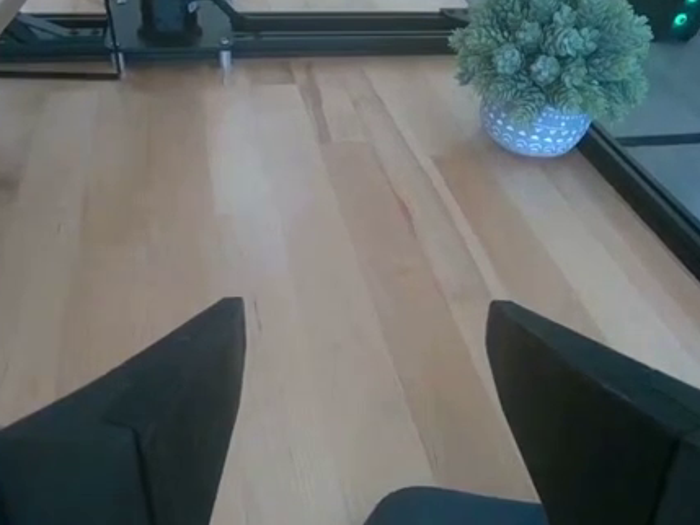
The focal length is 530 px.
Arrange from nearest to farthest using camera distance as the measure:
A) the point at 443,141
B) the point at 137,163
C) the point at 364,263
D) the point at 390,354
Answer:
the point at 390,354
the point at 364,263
the point at 137,163
the point at 443,141

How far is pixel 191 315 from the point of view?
1.047ft

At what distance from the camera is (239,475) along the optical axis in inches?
10.09

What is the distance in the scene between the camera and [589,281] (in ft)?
1.254

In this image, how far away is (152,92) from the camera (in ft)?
1.623

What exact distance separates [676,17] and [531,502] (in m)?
3.444

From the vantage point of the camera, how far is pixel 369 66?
0.578 meters

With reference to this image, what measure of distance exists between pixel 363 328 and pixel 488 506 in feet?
0.409

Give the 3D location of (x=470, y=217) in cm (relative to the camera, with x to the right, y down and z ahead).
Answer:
(9.2, -3.5, 41.5)

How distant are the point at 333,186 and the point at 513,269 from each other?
5.87 inches

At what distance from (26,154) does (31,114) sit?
0.202 ft

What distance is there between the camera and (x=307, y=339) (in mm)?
317

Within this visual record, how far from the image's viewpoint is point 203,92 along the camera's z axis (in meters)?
0.505

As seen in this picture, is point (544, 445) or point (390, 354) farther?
point (390, 354)

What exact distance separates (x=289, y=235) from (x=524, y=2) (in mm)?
254

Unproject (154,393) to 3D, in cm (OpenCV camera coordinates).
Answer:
(-2.5, 1.7, 6.7)

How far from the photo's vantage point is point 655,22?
2.958 metres

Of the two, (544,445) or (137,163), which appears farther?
(137,163)

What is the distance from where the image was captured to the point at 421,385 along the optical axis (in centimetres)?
30.5

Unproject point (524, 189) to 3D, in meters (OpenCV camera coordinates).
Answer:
(0.143, -0.060, 0.449)

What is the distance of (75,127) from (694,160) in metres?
2.427

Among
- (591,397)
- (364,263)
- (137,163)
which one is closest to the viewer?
(591,397)

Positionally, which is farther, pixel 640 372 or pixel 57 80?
pixel 57 80
